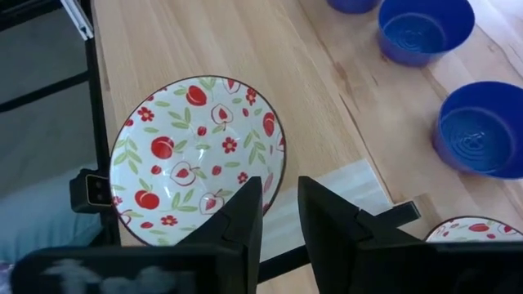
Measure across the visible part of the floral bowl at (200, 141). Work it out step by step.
True size ≈ 11.8 cm
Edge pixels: (111, 185), (279, 125)
Size in pixels = √((279 − 111)² + (185 − 125)²) = 178 px
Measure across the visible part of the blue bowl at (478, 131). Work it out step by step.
True size ≈ 11.1 cm
Edge pixels: (477, 82), (477, 173)
Size in pixels = 173 − 82 = 91 px
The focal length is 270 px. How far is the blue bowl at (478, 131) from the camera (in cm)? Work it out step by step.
Distance = focal length × true size ÷ size in pixels = 270 × 11.1 ÷ 91 = 32.9 cm
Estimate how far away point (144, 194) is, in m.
0.190
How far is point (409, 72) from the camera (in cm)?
38.2
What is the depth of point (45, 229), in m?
0.602
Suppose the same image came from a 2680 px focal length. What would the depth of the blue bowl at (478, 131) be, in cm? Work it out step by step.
Distance = focal length × true size ÷ size in pixels = 2680 × 11.1 ÷ 91 = 326.9 cm
